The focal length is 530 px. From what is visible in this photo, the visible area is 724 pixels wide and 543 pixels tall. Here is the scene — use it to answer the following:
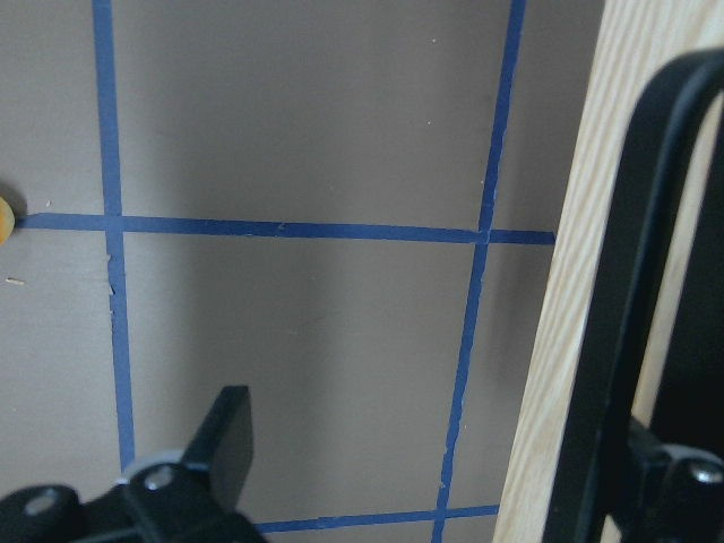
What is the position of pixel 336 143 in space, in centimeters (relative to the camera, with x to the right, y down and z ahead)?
(-2.1, -7.7, 32.2)

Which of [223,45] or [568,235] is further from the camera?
[223,45]

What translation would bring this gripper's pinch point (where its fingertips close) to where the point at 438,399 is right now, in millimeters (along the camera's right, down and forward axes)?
(38, 58, 235)

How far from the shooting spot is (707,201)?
13.3 cm

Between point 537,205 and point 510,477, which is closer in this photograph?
point 510,477

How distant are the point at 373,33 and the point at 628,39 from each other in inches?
7.16

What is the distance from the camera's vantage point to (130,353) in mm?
340

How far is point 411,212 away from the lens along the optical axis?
34.4cm

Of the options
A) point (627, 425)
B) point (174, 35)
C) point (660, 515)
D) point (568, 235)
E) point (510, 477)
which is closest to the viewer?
point (660, 515)

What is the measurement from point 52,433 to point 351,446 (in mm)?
201

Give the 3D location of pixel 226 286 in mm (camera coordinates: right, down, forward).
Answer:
(-92, 11, 338)

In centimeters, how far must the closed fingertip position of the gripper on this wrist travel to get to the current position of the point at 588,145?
10.1

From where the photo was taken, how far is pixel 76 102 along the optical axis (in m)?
0.289

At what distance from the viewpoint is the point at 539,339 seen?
0.203 m

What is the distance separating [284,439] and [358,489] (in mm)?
75

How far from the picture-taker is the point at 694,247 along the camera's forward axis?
0.136m

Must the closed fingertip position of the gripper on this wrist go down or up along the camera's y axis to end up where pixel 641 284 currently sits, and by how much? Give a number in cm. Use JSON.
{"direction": "up", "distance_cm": 3.6}

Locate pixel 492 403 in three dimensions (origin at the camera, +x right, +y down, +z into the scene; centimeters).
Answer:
(9.3, 10.2, 40.4)

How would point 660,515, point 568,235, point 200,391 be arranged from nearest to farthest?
point 660,515 → point 568,235 → point 200,391

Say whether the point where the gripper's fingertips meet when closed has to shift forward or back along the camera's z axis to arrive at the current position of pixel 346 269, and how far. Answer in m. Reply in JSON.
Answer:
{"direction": "forward", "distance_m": 0.189}

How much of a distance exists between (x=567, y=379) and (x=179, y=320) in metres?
0.246

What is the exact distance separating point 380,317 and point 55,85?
0.770ft

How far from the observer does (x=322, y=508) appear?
1.332 ft

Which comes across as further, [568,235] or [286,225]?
[286,225]

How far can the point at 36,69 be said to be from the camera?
0.281 metres

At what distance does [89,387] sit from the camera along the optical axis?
13.46 inches

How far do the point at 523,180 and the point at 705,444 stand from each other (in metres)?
0.231
